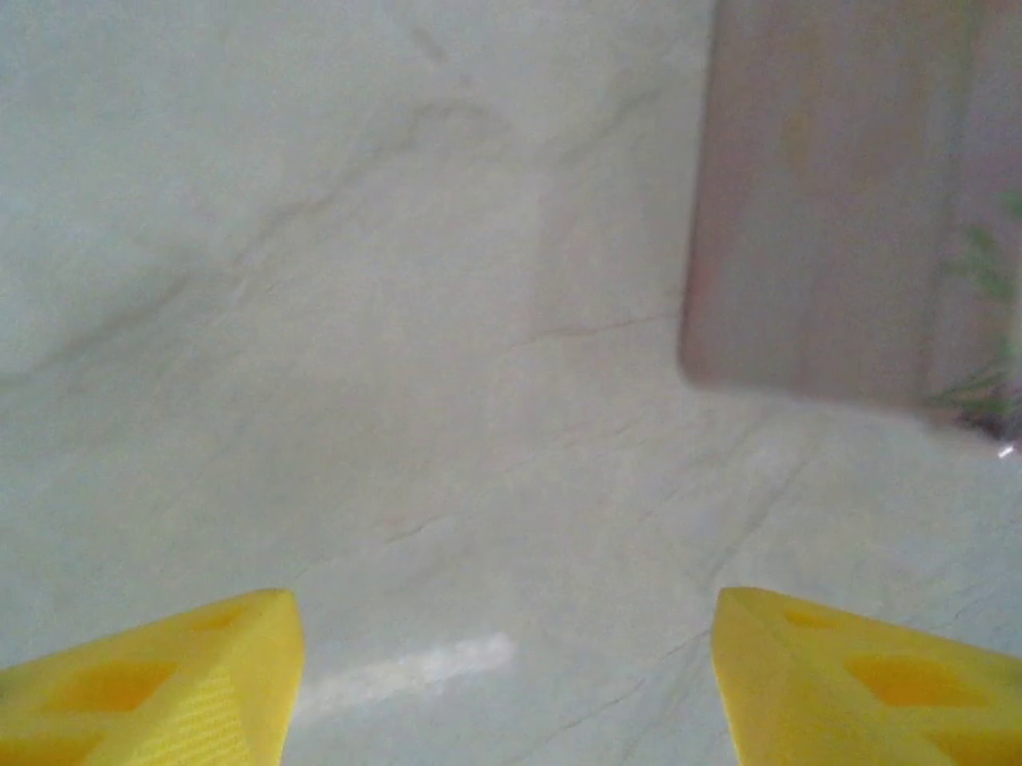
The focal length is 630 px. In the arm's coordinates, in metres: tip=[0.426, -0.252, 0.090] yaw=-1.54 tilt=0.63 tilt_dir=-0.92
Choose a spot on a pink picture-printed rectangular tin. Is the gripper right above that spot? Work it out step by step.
Pink picture-printed rectangular tin: pixel (856, 230)
Spot straight below the gripper: (363, 509)
Offset right in the image ≈ 0.095 m
Offset up in the image ≈ 0.064 m
Image right, in the arm's axes = (cos(yaw), sin(yaw)) = (cos(-1.54), sin(-1.54)) = (0.031, -1.000)
Image up, in the arm's axes = (-sin(yaw), cos(yaw)) = (1.000, 0.031)
Move = offset right × image right + offset up × image up = 0.095 × (0.031, -1.000) + 0.064 × (1.000, 0.031) = (0.067, -0.093) m
Goal = tip + move = (0.426, -0.252) + (0.067, -0.093) = (0.493, -0.345) m
Length of the move = √(0.067² + (-0.093)²) = 0.115 m
Lined up (within 0.02 m)? 0.115 ≥ 0.02, so no
